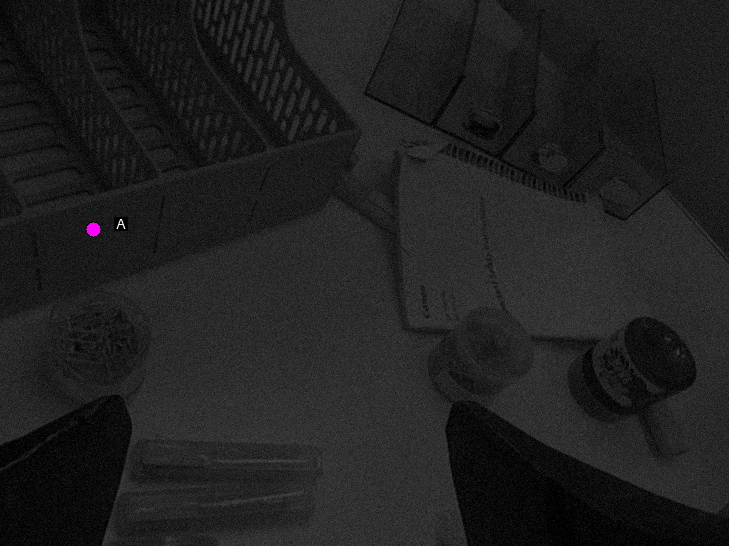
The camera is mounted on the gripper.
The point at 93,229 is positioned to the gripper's left.
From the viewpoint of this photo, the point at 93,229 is 35 cm away.
